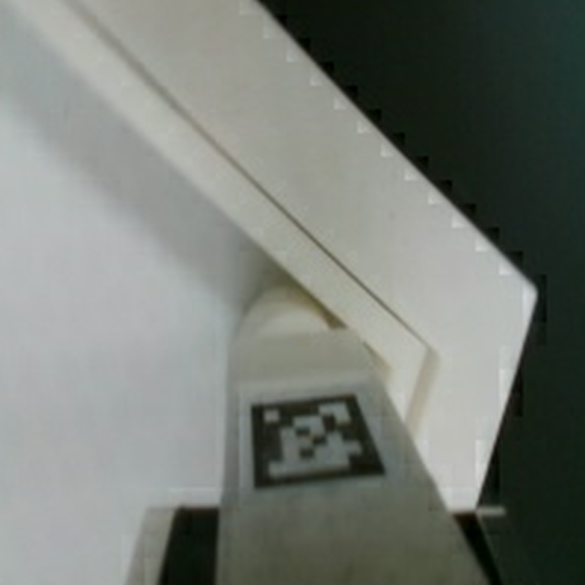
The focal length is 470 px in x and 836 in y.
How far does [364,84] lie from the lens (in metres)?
0.139

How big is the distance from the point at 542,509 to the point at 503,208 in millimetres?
59

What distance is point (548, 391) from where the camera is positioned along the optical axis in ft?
0.506

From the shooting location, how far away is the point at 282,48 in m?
0.108

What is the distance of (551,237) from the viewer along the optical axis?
15.0 centimetres

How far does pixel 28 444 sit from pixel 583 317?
0.569 ft

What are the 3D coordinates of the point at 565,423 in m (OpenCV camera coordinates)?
(0.091, 0.025, 0.156)

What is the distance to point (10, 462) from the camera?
134mm

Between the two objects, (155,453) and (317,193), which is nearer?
(317,193)

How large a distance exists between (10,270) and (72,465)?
3.5 cm

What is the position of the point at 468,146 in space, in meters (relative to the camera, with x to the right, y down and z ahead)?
(0.054, -0.025, 0.144)

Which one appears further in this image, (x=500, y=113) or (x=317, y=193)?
(x=500, y=113)

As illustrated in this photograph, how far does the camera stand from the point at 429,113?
0.466ft

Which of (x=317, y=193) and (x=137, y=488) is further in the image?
(x=137, y=488)

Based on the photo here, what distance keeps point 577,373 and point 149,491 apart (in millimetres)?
139

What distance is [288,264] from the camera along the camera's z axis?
0.373 ft

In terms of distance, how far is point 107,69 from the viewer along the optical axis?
106mm

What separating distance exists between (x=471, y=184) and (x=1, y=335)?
14.0 centimetres

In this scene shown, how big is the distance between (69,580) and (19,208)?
0.206 ft

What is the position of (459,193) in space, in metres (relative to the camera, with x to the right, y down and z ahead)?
(0.052, -0.017, 0.145)

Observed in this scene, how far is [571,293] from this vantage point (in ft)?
0.500
